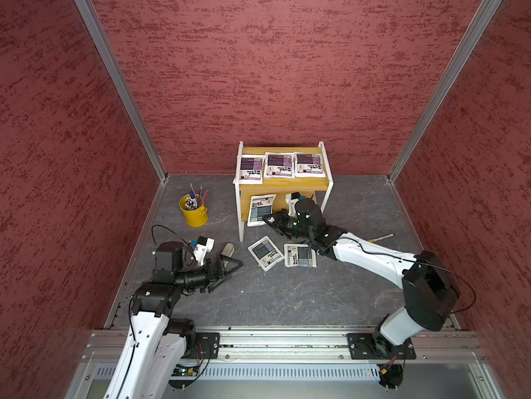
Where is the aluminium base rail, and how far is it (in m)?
(237, 346), 0.766 m
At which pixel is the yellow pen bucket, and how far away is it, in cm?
(198, 217), 99.7 cm
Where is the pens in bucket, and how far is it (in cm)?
(191, 202), 90.3 cm
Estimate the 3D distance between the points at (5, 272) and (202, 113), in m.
0.761
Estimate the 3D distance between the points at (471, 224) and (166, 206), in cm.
119.5
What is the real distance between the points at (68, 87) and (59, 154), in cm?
19.6
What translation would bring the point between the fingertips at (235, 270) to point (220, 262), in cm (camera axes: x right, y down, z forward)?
-3.0, -4.4, -7.7
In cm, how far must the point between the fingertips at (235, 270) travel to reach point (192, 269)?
13.0
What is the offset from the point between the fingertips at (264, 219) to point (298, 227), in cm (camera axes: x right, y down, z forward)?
10.1, 1.4, -10.8
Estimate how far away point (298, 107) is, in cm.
97.8
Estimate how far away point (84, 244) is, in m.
0.738
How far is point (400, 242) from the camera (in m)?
1.004
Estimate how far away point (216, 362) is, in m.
0.737
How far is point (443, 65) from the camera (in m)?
0.859
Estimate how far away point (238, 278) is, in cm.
89.5
